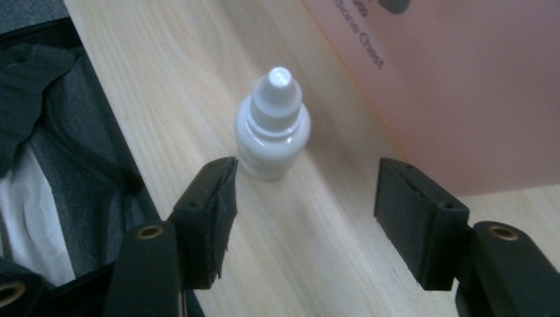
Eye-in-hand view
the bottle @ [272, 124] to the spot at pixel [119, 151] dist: 23 cm
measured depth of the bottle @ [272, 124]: 9 cm
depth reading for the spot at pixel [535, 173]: 10 cm
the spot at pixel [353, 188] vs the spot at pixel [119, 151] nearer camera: the spot at pixel [353, 188]
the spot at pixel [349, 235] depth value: 15 cm
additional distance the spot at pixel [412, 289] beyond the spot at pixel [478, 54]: 6 cm
